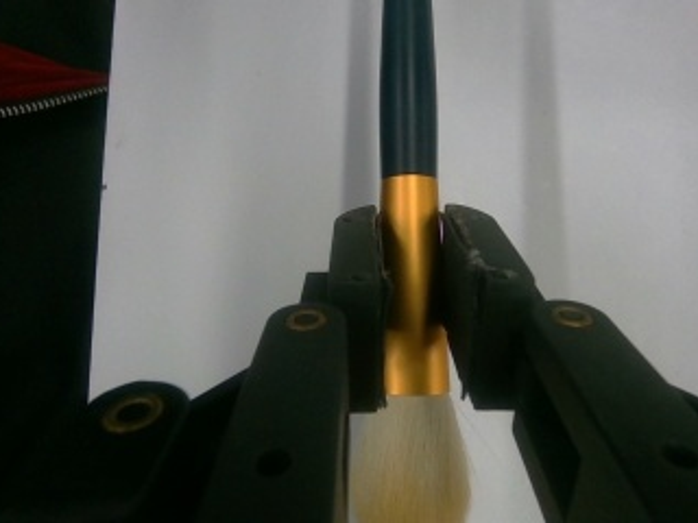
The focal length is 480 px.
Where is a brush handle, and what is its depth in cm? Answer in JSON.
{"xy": [406, 49], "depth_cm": 10.8}
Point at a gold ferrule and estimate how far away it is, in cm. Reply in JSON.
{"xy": [413, 334], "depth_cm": 9.8}
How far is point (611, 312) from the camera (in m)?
0.168
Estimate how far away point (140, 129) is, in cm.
20.2
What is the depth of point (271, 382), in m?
0.061
